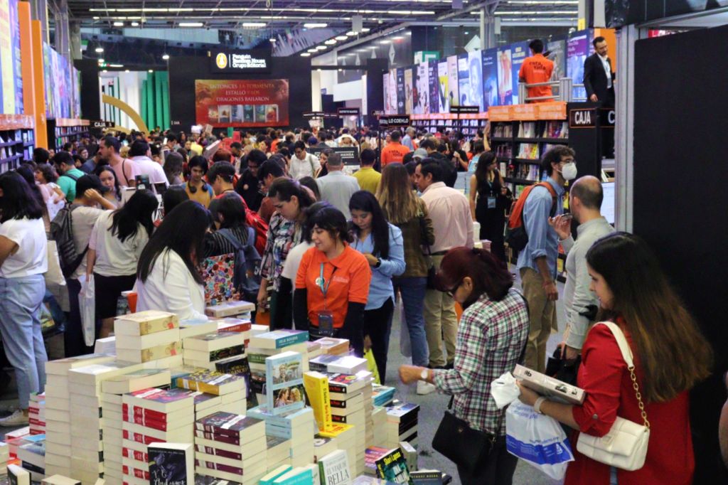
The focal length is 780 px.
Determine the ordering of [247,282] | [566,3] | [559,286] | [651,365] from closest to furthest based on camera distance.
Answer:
[651,365] → [247,282] → [559,286] → [566,3]

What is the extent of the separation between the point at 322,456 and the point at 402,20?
28350 millimetres

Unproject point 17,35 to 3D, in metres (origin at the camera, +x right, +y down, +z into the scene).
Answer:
(-4.53, -2.71, 10.14)

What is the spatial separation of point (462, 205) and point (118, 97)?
1346 inches

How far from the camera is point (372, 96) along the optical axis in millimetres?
30609

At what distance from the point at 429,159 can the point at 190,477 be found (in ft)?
13.3

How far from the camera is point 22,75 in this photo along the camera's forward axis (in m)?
10.5

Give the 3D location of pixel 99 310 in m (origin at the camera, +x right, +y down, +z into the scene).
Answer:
(-1.76, 0.45, 5.17)

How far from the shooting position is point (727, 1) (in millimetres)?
3041

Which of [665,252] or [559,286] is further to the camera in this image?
[559,286]

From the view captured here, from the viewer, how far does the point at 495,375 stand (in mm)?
2877

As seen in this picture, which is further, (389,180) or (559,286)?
(559,286)

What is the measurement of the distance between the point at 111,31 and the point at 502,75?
19.9 meters

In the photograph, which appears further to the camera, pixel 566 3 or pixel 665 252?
pixel 566 3

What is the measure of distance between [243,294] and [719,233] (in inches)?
121

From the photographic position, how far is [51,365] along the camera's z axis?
251 centimetres

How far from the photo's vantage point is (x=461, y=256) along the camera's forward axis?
2889 mm

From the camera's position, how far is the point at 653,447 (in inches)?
95.9

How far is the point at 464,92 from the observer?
71.3 ft

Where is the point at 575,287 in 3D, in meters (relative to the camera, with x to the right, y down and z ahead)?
(1.05, 0.22, 3.86)

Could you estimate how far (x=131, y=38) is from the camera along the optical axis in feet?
106

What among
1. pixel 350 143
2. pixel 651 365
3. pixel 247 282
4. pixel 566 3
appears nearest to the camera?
pixel 651 365

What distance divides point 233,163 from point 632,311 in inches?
403
